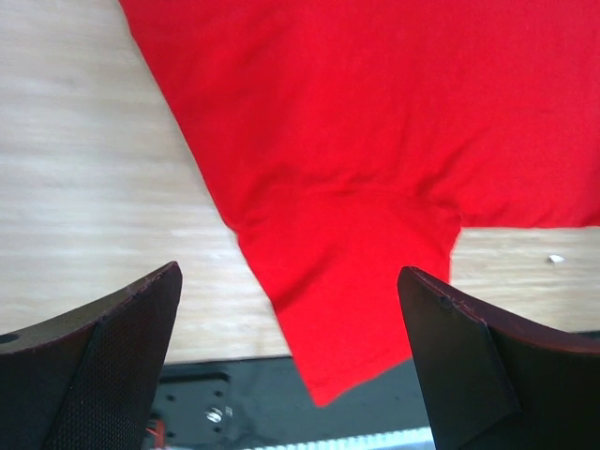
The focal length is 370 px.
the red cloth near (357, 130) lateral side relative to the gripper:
right
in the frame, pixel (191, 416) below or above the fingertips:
below
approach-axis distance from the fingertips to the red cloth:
0.164 m
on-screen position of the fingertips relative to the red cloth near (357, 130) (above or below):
below
